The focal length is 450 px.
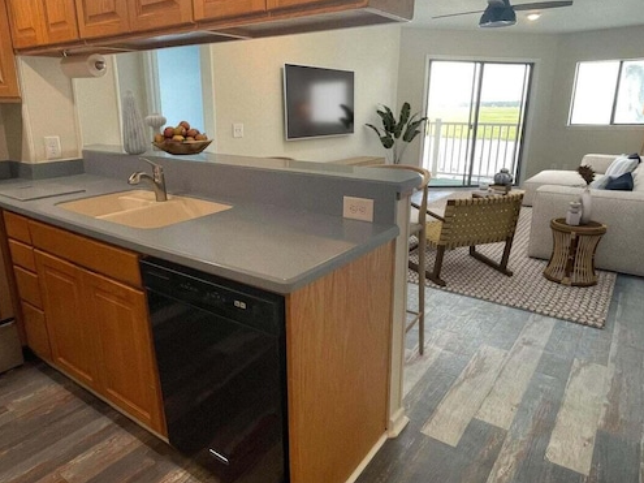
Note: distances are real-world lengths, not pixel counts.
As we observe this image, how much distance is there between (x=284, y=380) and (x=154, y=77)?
11.0 ft

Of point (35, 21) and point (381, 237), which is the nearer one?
point (381, 237)

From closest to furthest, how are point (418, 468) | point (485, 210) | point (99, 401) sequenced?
1. point (418, 468)
2. point (99, 401)
3. point (485, 210)

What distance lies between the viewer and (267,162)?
2116 millimetres

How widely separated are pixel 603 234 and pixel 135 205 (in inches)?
131

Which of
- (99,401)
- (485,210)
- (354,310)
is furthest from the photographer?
(485,210)

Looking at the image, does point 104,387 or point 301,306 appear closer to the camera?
point 301,306

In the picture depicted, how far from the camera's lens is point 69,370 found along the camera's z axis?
209 centimetres

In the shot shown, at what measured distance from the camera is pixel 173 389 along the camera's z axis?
160 centimetres

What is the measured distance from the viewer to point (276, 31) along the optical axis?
5.72 ft

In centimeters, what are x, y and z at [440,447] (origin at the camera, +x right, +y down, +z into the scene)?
(48, 83, 186)

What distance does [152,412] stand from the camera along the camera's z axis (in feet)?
5.66

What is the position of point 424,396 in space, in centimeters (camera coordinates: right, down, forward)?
(49, 74, 218)

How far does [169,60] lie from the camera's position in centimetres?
395

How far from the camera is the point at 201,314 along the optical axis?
1.38 metres

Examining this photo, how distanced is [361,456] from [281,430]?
561mm

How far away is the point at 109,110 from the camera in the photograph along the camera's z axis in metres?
2.84

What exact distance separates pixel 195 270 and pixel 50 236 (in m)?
0.95

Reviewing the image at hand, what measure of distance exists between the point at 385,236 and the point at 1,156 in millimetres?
2451

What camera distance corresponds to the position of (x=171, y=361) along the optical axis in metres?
1.55

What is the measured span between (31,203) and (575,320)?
10.4 ft

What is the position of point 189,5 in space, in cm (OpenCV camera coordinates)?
(-49, -86, 160)

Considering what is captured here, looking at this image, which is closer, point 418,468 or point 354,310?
point 354,310
